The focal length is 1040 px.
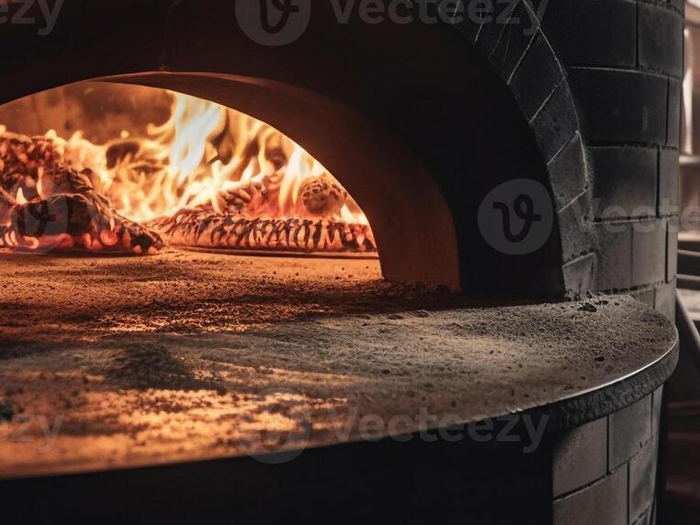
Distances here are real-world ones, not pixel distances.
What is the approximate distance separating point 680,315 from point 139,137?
2816mm

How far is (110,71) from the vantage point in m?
3.09

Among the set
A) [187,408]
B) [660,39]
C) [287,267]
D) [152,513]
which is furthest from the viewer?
[287,267]

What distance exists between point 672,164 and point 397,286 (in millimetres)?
1096

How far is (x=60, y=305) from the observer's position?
3.17 metres

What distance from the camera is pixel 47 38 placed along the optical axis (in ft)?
9.34

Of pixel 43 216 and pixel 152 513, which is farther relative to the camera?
pixel 43 216

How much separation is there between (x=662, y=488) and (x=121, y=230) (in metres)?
2.54

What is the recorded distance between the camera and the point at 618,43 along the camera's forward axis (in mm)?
3285

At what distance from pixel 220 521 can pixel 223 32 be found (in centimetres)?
143

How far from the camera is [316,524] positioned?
2411 millimetres

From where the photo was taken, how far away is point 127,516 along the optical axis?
7.69ft

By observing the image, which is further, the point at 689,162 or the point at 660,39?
the point at 689,162

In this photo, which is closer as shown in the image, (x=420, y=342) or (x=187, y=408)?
(x=187, y=408)

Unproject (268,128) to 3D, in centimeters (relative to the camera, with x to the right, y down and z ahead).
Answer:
(-38, -63, 494)

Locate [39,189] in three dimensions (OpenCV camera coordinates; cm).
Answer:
(-139, -33, 483)

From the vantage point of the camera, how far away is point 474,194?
10.8 ft

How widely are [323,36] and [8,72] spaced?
0.87 m

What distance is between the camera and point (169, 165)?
204 inches

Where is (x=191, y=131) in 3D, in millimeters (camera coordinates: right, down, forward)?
(-764, -639, 5136)

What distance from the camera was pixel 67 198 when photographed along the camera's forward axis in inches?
183

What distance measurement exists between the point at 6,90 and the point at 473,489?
1671 millimetres

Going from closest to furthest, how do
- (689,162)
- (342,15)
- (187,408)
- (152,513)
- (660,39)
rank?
(187,408), (152,513), (342,15), (660,39), (689,162)
